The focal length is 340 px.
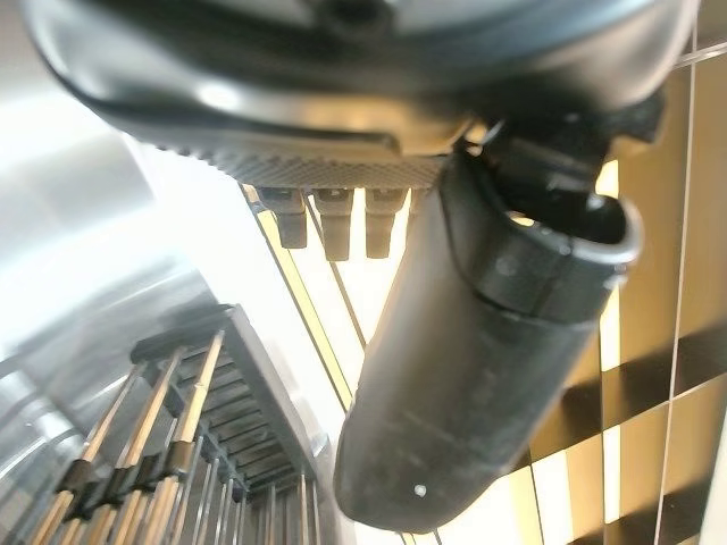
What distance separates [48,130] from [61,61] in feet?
0.800

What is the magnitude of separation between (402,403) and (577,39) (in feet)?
0.203

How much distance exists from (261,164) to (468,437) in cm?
6.7

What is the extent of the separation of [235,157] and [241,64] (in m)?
0.023

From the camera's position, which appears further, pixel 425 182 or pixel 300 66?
pixel 425 182

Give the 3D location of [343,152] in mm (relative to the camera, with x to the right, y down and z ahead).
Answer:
(-6, -24, 61)

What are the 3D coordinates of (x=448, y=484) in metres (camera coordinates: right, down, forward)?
(0.015, 0.040, 0.071)

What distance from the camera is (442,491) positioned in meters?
0.073

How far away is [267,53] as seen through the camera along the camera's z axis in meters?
0.044

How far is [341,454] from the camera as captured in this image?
0.086 metres

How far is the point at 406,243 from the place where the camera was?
0.215 ft

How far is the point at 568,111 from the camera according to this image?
4.9 centimetres

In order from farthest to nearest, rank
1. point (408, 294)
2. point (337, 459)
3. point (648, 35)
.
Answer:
point (337, 459)
point (408, 294)
point (648, 35)

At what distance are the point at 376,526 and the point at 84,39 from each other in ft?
0.345

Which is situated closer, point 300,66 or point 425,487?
point 300,66

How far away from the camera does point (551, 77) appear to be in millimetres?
45

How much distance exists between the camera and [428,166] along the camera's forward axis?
0.230ft

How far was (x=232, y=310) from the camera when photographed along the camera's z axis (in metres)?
0.288

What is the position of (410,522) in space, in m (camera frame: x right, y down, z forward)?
(0.008, 0.054, 0.080)

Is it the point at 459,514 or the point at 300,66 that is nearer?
the point at 300,66

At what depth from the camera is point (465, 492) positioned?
0.072 meters

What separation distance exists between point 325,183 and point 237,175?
1.9 cm

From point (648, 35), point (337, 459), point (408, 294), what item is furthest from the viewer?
point (337, 459)
